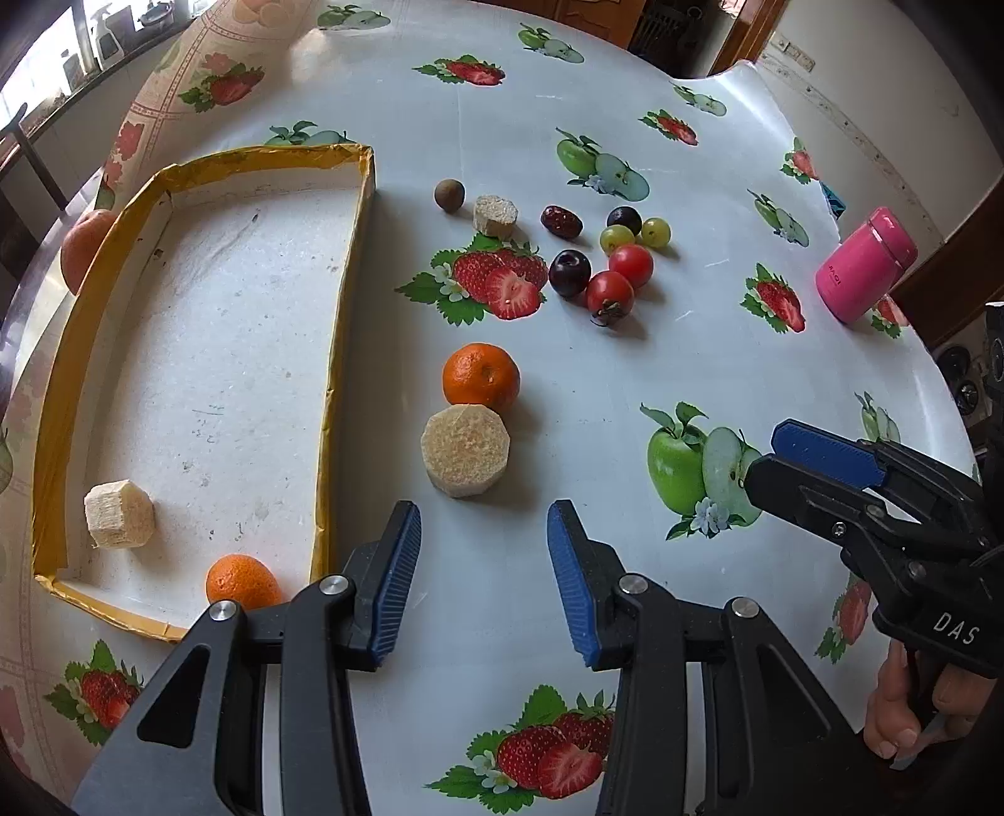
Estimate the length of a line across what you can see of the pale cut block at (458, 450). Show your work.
Real size ~ 3.6 cm
Edges: (421, 450), (508, 450)
Size in the image = 508 - 421 = 87 px
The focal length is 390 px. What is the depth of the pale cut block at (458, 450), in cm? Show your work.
Depth = focal length * real size / size in the image = 390 * 3.6 / 87 = 16.1 cm
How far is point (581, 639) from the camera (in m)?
0.072
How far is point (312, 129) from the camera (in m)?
0.239
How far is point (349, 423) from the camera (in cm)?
18.3
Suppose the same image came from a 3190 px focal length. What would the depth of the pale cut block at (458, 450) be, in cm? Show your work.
Depth = focal length * real size / size in the image = 3190 * 3.6 / 87 = 132.0 cm
